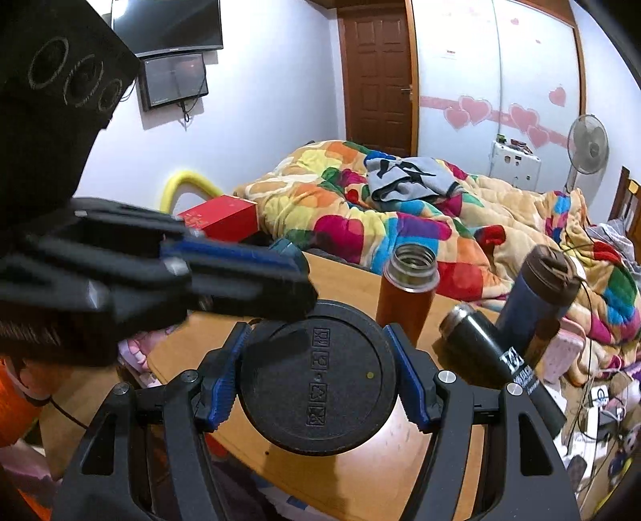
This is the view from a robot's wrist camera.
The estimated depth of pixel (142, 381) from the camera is 446 mm.
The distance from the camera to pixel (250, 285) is 81 mm.
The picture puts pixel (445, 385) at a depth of 67 mm.
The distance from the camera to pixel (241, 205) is 673 mm.
